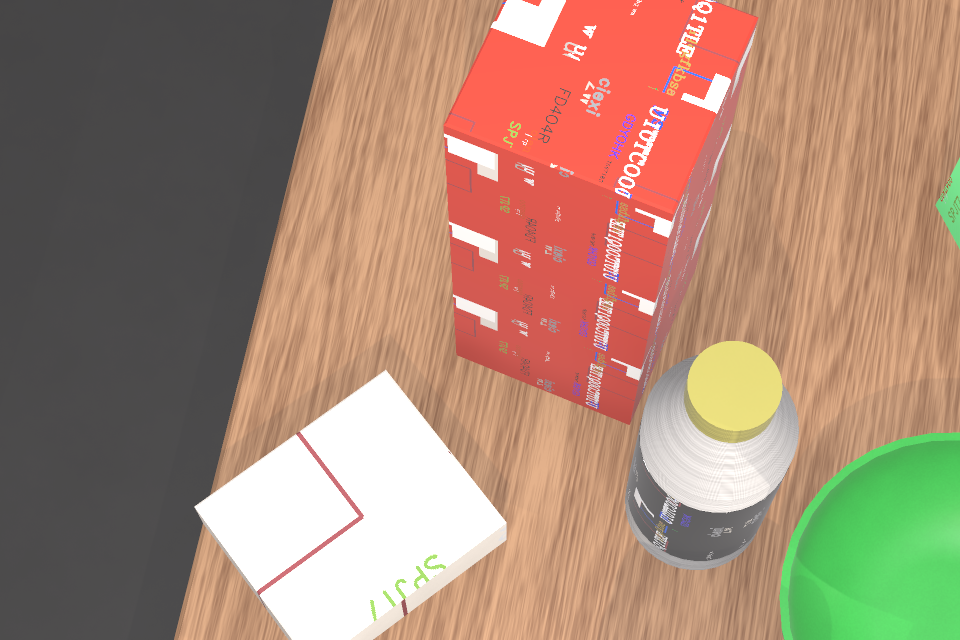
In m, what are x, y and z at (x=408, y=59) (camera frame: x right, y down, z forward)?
(-0.030, -0.108, 0.835)

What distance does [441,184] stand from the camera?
81.6 centimetres

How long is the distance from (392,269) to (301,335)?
0.045 metres

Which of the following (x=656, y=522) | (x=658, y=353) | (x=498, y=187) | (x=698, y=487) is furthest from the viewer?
(x=658, y=353)

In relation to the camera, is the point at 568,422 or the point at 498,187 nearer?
the point at 498,187

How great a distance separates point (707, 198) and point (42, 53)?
0.952 metres

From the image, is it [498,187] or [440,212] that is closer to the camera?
[498,187]

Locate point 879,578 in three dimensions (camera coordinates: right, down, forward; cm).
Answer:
(14.9, 9.7, 75.4)

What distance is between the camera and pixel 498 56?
23.76 inches

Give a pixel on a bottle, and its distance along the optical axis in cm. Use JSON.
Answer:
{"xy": [710, 456], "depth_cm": 65.3}

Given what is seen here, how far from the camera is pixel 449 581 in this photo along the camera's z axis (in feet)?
2.481

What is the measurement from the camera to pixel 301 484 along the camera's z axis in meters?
0.744

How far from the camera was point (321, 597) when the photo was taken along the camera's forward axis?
0.729 metres

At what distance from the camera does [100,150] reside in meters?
1.517

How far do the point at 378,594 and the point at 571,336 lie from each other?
117 mm

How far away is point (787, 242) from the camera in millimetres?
806

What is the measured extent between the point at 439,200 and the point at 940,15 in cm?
22.4

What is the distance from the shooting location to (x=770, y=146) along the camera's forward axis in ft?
2.691
